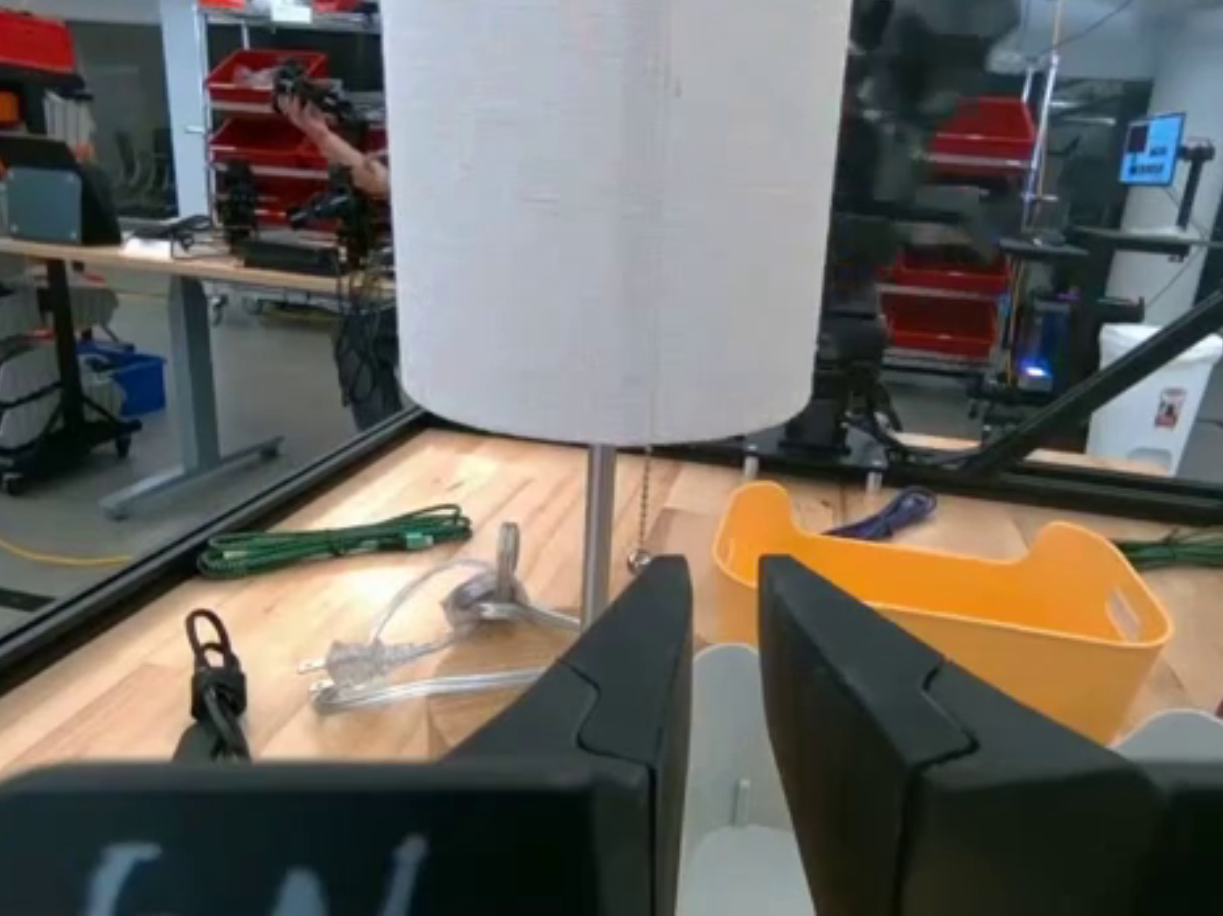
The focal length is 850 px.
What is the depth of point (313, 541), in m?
0.54
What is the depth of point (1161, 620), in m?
0.37
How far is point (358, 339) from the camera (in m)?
2.23
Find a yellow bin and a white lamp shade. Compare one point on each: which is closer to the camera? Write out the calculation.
Yellow bin: pixel (1053, 657), depth ≈ 35.6 cm
White lamp shade: pixel (618, 98), depth ≈ 22.7 cm
Comparison: 22.7 < 35.6
Closer to the camera: white lamp shade
